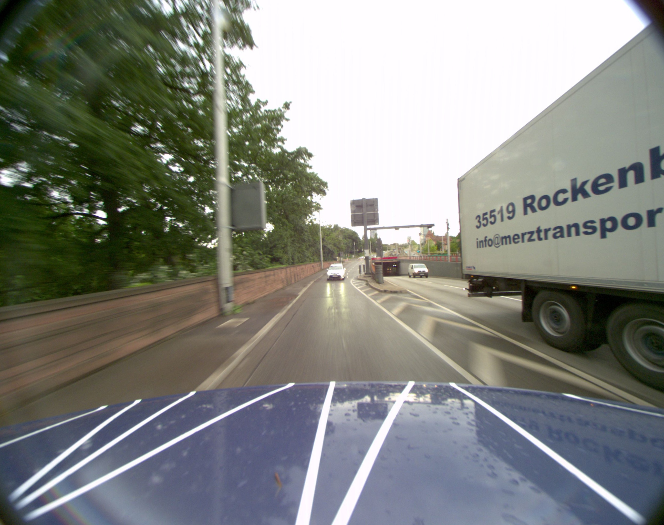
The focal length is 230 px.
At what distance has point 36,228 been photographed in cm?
644

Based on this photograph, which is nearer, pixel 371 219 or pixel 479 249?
pixel 479 249

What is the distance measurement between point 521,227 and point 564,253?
1046mm

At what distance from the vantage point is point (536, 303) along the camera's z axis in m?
4.34

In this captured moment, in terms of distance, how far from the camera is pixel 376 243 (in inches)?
789

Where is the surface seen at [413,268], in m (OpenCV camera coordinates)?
(11.26, 0.44, 32.87)

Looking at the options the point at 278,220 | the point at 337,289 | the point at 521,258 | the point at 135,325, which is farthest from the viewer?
the point at 278,220

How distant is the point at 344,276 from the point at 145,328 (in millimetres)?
20712

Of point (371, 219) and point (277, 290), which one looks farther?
point (371, 219)

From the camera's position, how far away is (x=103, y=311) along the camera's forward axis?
3548 mm

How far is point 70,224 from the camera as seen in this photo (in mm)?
21661

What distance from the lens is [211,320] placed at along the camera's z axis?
6462 mm

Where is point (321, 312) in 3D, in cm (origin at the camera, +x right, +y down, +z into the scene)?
(-41, 168, 829)

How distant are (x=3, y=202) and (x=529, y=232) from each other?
12.2 meters

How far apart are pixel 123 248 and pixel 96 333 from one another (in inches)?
456

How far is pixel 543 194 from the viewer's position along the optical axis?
12.8 feet

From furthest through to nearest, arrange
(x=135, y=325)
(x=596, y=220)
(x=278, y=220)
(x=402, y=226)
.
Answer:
(x=278, y=220)
(x=402, y=226)
(x=135, y=325)
(x=596, y=220)

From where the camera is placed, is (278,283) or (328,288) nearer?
(278,283)

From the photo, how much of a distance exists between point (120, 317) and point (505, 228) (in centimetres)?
737

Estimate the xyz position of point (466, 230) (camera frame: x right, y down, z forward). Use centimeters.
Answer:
(379, -99, 661)

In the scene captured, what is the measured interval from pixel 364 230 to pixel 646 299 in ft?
75.2

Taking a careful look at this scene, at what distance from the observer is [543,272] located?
13.1 ft

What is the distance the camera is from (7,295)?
13137 millimetres
